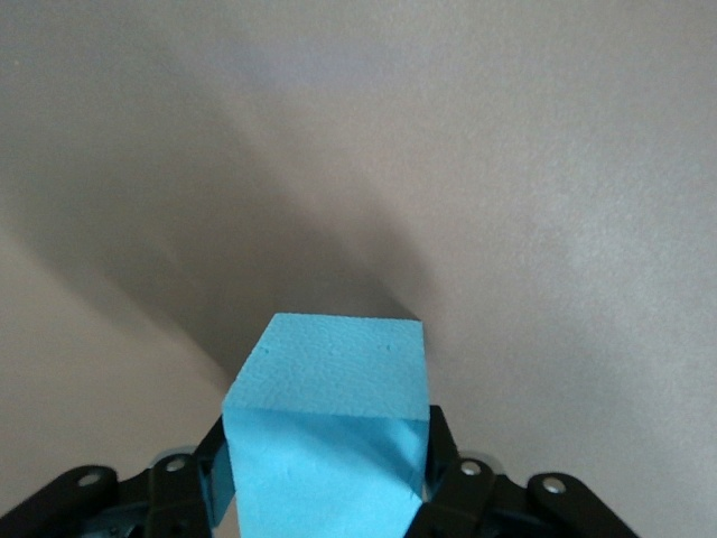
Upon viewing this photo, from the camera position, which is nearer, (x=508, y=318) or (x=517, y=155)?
(x=517, y=155)

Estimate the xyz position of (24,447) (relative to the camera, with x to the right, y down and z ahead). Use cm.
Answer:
(-17.0, 8.8, 21.7)

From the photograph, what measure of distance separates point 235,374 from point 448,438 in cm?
9.8

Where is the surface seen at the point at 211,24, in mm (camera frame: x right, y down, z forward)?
(-48, -80, 137)

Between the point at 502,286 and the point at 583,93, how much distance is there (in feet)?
0.225

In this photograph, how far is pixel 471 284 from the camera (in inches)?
6.36

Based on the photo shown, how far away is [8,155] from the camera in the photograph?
16.0cm

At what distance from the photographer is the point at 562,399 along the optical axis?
6.95 inches

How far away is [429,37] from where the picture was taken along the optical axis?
133 mm

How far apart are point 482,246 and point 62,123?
0.157 metres

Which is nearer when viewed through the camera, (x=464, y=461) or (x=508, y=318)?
(x=464, y=461)

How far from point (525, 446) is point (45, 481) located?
24.2 cm

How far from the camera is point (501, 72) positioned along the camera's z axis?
0.135m

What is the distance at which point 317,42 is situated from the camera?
136mm

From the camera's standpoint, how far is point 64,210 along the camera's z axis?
0.166 metres

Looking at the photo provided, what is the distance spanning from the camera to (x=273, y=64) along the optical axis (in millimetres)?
140

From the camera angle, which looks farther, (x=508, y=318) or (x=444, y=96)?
(x=508, y=318)
